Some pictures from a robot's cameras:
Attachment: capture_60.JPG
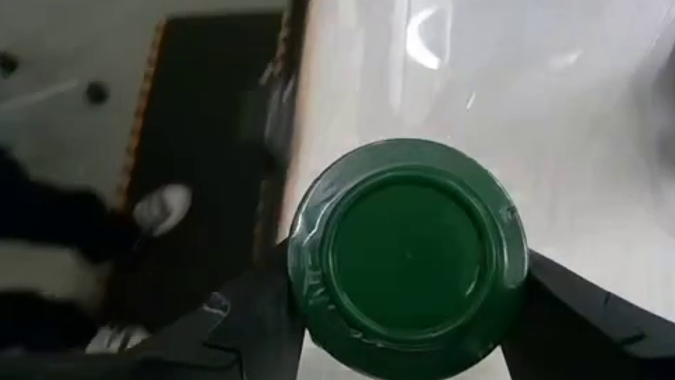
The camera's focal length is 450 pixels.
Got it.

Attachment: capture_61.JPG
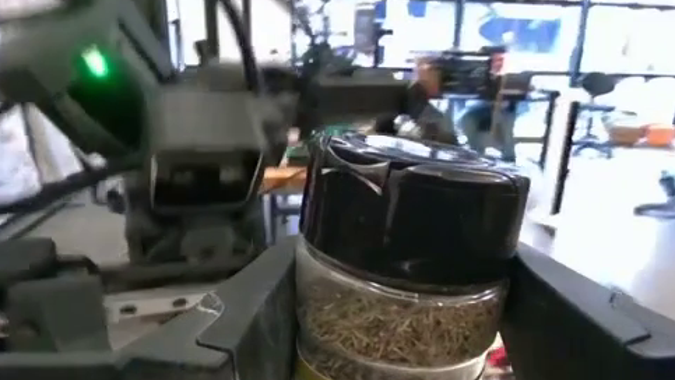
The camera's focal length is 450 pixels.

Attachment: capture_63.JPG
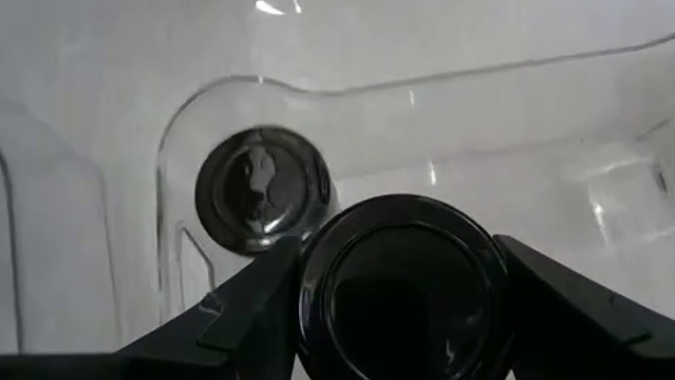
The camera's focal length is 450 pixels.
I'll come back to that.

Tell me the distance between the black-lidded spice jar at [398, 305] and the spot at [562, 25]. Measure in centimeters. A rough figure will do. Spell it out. Twenty-six centimetres.
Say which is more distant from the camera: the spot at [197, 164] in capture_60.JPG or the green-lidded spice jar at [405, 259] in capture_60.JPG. The spot at [197, 164] in capture_60.JPG.
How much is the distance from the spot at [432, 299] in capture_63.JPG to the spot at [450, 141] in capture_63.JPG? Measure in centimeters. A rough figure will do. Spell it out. Nineteen centimetres.
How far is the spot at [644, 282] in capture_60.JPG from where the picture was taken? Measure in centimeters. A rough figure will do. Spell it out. Thirty-one centimetres.
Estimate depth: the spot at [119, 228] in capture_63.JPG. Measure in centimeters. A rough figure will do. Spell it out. Twenty-seven centimetres.
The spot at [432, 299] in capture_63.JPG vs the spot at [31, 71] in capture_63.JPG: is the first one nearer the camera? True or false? True.
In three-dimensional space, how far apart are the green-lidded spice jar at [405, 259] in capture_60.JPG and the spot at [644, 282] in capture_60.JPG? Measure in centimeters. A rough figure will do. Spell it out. Thirty-one centimetres.
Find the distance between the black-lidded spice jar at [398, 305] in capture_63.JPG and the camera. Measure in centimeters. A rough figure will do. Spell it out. Nine centimetres.
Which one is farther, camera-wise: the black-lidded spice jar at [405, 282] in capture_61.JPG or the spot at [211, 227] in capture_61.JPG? The spot at [211, 227] in capture_61.JPG.
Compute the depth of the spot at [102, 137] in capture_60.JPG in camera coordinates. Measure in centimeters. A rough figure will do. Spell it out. One hundred forty-six centimetres.
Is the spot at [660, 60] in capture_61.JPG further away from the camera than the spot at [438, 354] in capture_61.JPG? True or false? True.
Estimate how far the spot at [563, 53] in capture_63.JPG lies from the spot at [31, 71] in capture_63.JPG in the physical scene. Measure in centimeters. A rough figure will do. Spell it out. Thirty-three centimetres.
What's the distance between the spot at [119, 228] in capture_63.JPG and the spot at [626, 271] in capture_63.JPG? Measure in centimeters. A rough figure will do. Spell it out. Twenty-eight centimetres.
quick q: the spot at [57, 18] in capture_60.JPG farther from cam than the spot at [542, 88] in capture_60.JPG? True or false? True.
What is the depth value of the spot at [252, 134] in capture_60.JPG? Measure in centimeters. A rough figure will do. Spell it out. Thirty-four centimetres.
